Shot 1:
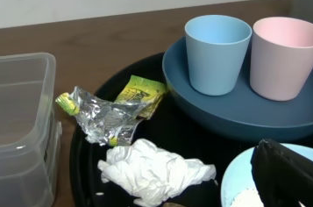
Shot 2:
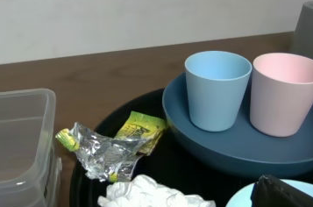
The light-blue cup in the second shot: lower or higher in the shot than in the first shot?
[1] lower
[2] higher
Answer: 1
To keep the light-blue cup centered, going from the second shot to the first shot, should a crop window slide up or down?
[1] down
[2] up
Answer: 2
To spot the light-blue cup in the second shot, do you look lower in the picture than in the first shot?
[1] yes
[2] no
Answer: 1
